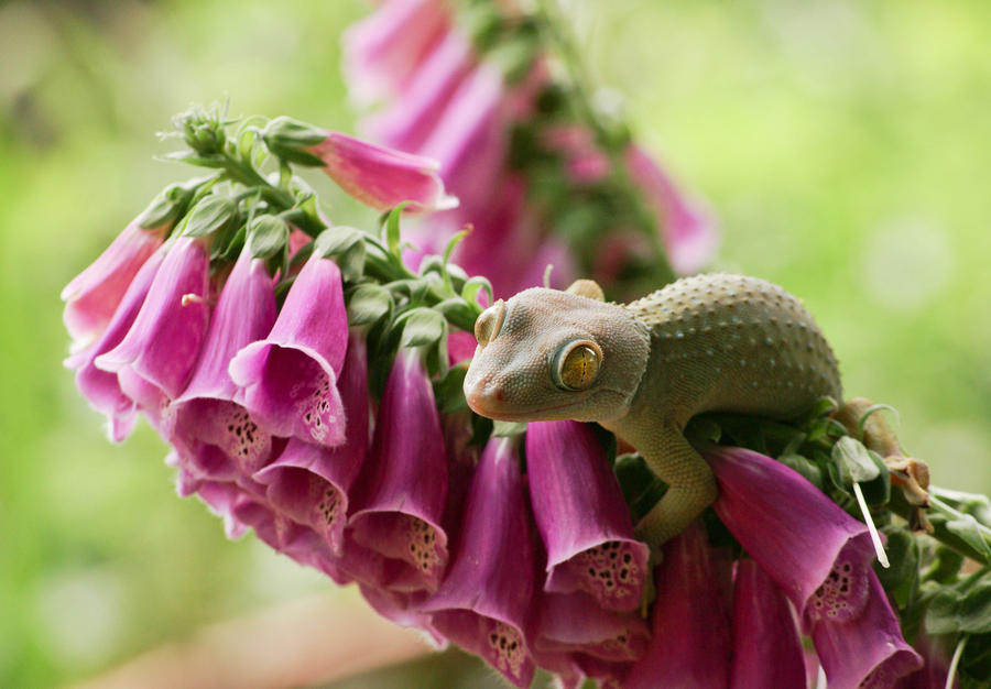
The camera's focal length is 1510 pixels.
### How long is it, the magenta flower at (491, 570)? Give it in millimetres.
Best guess, 50 mm.

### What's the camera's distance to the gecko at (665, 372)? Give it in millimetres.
Roughly 333 mm.

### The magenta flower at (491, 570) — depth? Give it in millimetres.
332 mm.

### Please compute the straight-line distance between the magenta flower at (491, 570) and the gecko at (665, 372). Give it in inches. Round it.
Just about 2 in.

